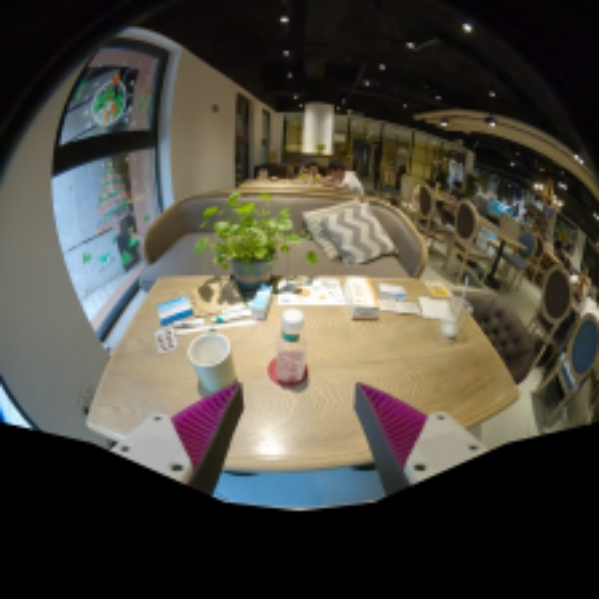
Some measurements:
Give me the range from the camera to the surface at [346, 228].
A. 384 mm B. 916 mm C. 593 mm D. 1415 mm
D
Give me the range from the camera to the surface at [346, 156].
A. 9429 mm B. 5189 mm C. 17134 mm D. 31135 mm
B
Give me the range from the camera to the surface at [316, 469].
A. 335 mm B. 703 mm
A
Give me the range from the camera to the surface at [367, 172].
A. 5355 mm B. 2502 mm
A
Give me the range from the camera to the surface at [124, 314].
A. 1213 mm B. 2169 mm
A
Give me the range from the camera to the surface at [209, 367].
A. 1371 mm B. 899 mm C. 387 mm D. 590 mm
C
